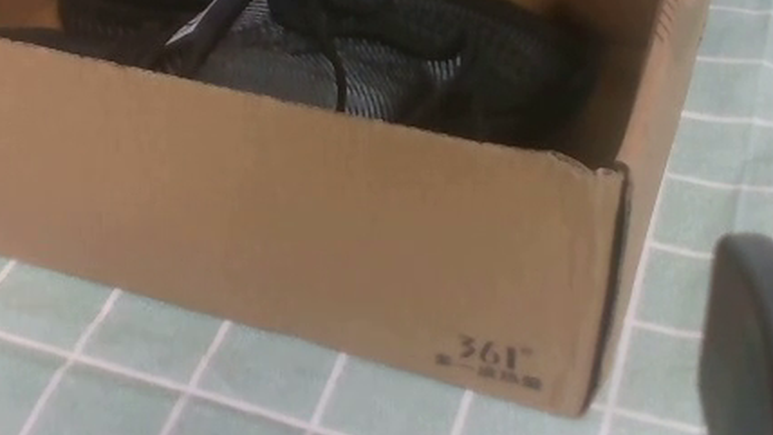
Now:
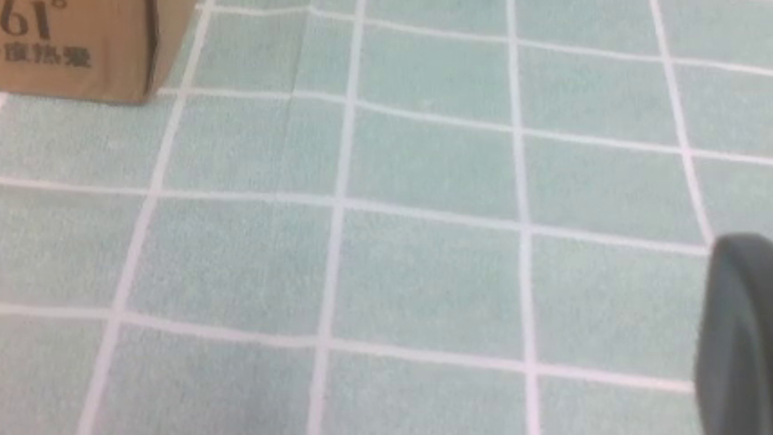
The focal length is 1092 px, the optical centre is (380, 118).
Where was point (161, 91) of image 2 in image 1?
[591, 406]
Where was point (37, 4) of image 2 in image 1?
[509, 349]
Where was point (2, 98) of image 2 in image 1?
[469, 396]
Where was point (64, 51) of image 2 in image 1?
[522, 377]
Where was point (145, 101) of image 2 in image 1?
[579, 417]
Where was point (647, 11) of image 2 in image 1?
out of view
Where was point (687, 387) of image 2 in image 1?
out of view
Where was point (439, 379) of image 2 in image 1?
out of view
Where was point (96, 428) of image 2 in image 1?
out of view
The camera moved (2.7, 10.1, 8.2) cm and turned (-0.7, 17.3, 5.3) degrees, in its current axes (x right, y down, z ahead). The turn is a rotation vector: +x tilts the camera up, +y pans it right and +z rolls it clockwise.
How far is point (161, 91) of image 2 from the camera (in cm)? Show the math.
In image 1: (591, 406)
Lens distortion: small
Corrected for the turn = (591, 406) rotated by (0.7, -17.3, -5.3) degrees = (283, 382)
Shift in y = 382 - 91 = 291 px
Pixels from centre = 382 - 118 = 264 px
Depth = (focal length * move down - pixels from centre * move ahead) / shift = (1092 * 10.1 - 264 * 8.2) / 291 = (11029.2 - 2164.8) / 291 = 8864.4 / 291 = 30.5 cm
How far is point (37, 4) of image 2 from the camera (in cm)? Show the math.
In image 1: (509, 349)
Lens distortion: small
Corrected for the turn = (509, 349) rotated by (0.7, -17.3, -5.3) degrees = (197, 339)
Shift in y = 339 - 4 = 335 px
Pixels from centre = 339 - 118 = 221 px
Depth = (focal length * move down - pixels from centre * move ahead) / shift = (1092 * 10.1 - 221 * 8.2) / 335 = (11029.2 - 1812.2) / 335 = 9217 / 335 = 27.5 cm
